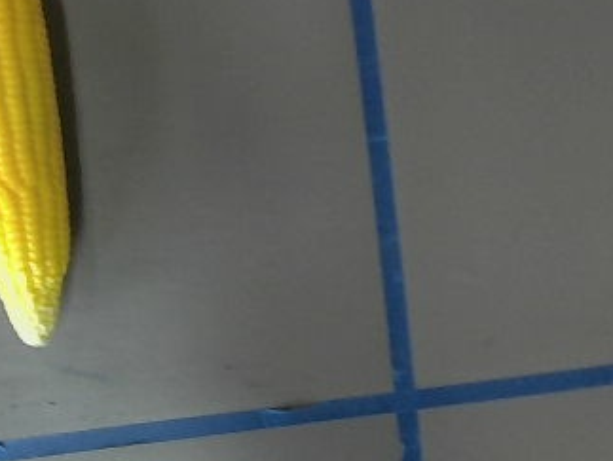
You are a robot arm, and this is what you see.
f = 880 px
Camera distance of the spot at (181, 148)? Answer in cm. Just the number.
39.4
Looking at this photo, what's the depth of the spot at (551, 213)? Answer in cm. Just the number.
42.1
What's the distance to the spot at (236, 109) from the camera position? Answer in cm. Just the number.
39.5
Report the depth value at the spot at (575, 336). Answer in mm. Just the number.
430
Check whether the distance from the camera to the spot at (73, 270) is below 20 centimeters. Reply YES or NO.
NO
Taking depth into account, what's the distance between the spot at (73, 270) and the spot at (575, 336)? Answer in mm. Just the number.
237
